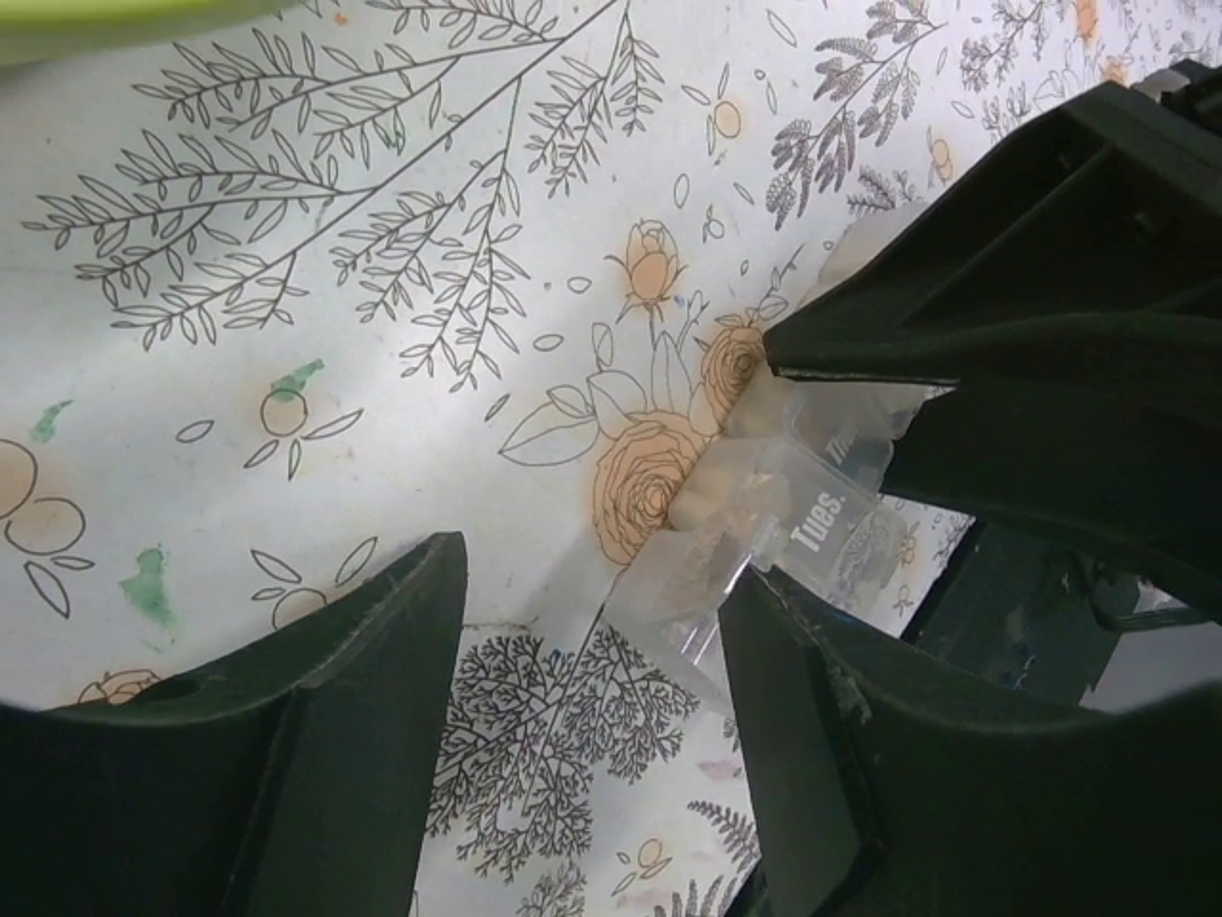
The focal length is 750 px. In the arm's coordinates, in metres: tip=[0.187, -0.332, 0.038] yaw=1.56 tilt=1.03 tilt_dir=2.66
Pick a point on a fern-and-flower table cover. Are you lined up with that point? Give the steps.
Fern-and-flower table cover: pixel (371, 276)
Where the gripper would land, going straight down: (538, 547)
Error right in the image ≈ -0.038 m
Error up in the image ≈ 0.054 m
Image right, in the arm's axes = (cos(yaw), sin(yaw)) = (cos(1.56), sin(1.56)) = (0.011, 1.000)
Image up, in the arm's axes = (-sin(yaw), cos(yaw)) = (-1.000, 0.011)
Move = error right · image right + error up · image up = -0.038 · (0.011, 1.000) + 0.054 · (-1.000, 0.011) = (-0.054, -0.037) m
Goal = tip + move = (0.187, -0.332) + (-0.054, -0.037) = (0.133, -0.369) m
Length of the move = √((-0.054)² + (-0.037)²) = 0.065 m
Lined up (within 0.02 m)? 0.065 ≥ 0.02, so no
